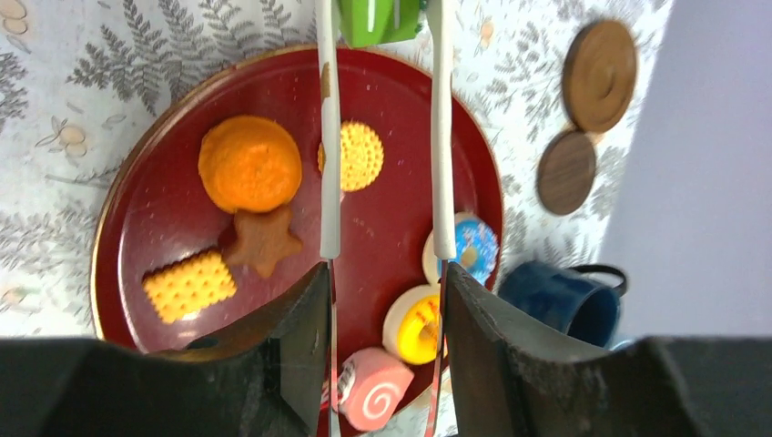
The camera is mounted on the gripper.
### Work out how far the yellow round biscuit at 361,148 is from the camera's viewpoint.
10.8 in

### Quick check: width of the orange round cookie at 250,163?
2.3 in

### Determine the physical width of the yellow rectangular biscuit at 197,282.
1.3 in

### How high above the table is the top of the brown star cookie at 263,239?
0.9 in

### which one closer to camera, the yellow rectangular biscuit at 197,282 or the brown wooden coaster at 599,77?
the yellow rectangular biscuit

